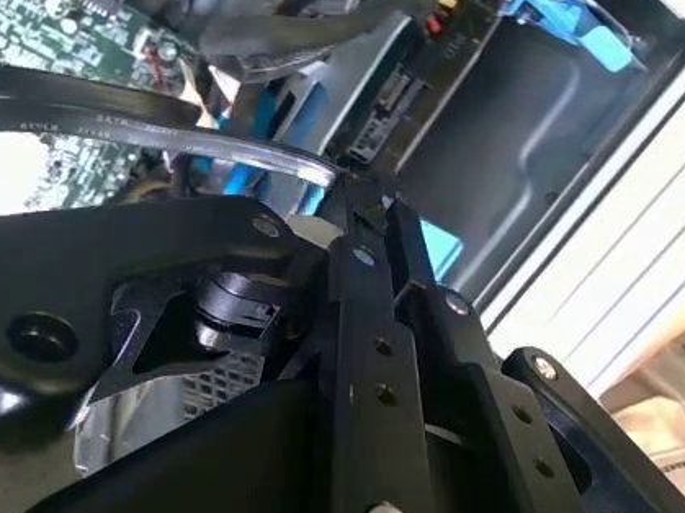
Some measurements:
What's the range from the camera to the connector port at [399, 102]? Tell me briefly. 17.6 centimeters.
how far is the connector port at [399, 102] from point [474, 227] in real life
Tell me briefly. Straight line: 6.6 centimeters.
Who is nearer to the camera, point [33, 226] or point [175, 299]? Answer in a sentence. Point [33, 226] is closest.
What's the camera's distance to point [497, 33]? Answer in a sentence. The camera is 26.1 centimeters from point [497, 33].
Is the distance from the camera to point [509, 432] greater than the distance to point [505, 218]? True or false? false
